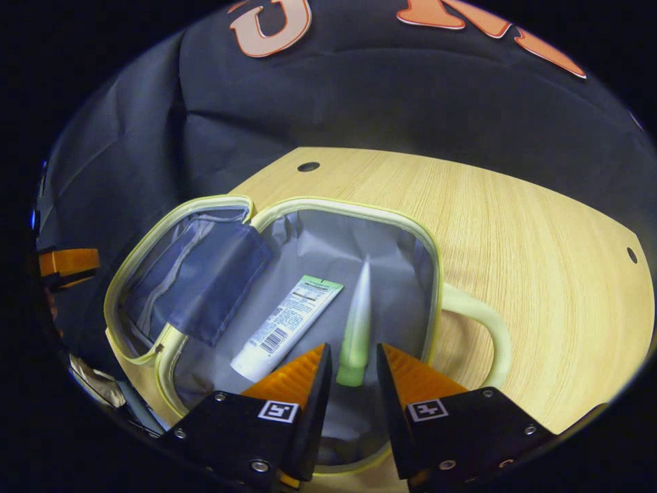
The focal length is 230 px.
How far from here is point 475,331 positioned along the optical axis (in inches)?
6.84

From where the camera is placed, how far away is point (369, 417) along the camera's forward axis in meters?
0.127

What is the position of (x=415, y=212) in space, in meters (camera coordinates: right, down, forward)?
(0.130, -0.059, 0.309)

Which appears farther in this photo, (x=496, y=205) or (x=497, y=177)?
(x=497, y=177)

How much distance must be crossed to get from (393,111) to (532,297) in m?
0.441

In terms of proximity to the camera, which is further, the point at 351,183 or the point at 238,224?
the point at 351,183

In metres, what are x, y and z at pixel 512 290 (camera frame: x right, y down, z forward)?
(0.222, 0.060, 0.191)

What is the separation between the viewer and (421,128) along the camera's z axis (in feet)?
1.173

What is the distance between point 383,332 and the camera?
0.186m

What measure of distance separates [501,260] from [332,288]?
0.738 ft

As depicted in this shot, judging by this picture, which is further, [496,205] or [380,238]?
[496,205]

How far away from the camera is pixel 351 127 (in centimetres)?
43.4

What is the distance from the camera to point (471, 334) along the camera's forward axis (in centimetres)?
17.3

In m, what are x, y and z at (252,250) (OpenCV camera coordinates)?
(-0.088, 0.004, 0.242)

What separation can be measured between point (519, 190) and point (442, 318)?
35.7cm

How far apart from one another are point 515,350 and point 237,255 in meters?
0.329

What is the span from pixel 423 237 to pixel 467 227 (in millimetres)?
140

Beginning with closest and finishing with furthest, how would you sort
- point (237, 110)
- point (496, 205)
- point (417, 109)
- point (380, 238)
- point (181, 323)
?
1. point (181, 323)
2. point (380, 238)
3. point (496, 205)
4. point (417, 109)
5. point (237, 110)

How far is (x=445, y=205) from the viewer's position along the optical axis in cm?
30.9

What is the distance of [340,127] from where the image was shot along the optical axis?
0.447 metres

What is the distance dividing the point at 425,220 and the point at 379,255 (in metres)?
0.111

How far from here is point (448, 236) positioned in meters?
0.268

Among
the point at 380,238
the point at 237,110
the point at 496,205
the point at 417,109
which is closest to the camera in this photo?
the point at 380,238
